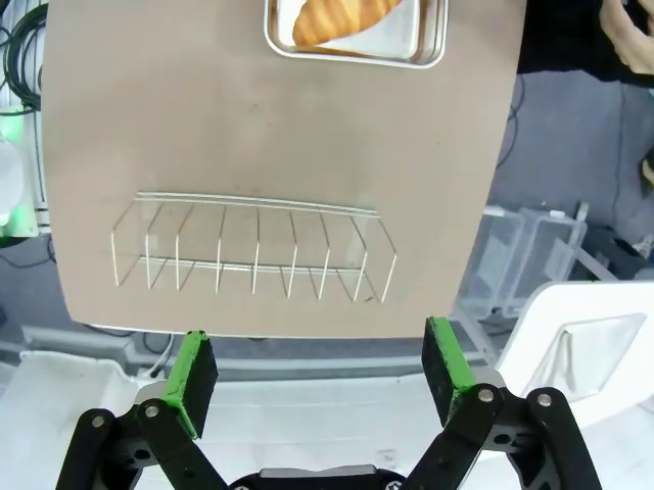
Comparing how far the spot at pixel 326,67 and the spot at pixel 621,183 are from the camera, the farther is the spot at pixel 621,183.
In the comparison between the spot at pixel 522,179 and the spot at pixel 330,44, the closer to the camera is the spot at pixel 330,44.
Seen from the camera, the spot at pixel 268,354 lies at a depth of 1.7 meters.
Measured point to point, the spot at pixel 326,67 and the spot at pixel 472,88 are 0.2 meters apart.
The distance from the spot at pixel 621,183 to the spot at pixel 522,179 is 0.7 meters.
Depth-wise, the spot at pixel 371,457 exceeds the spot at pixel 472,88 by 1.0 meters.
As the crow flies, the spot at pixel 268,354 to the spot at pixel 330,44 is 1.6 meters.
